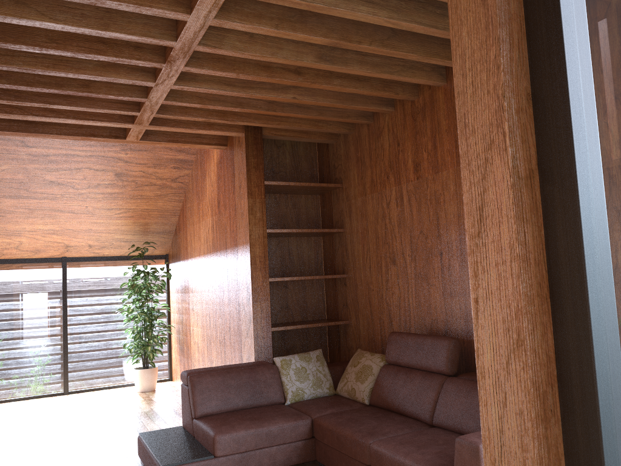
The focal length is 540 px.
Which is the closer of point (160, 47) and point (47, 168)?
point (160, 47)

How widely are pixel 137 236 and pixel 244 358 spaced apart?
2.74 m

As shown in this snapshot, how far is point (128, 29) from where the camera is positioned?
2.48 meters

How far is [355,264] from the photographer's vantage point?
4.34m

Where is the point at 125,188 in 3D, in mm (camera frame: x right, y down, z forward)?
(-2017, -495, 5588)

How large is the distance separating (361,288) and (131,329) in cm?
313

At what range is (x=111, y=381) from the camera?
20.8 feet

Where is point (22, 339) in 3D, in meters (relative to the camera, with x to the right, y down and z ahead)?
(-3.29, 1.14, 5.96)

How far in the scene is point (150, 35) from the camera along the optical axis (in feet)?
8.29

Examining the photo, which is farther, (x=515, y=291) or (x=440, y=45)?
(x=440, y=45)

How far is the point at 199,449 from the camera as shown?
10.2ft

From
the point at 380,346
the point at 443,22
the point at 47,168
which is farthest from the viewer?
the point at 47,168

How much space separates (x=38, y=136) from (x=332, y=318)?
2.72 metres

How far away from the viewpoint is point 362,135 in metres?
4.21

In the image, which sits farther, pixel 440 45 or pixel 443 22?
pixel 440 45

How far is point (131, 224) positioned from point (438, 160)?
3.94 m

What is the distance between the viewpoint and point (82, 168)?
17.1 feet

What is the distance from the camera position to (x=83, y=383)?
20.3 feet

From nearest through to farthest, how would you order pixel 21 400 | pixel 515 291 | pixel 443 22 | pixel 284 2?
pixel 515 291 < pixel 284 2 < pixel 443 22 < pixel 21 400

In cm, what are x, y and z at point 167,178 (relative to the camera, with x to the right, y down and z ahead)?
(-159, -61, 564)

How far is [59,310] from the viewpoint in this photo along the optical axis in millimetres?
6156

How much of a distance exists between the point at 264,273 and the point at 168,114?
4.43 ft

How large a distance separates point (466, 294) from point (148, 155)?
11.5 feet
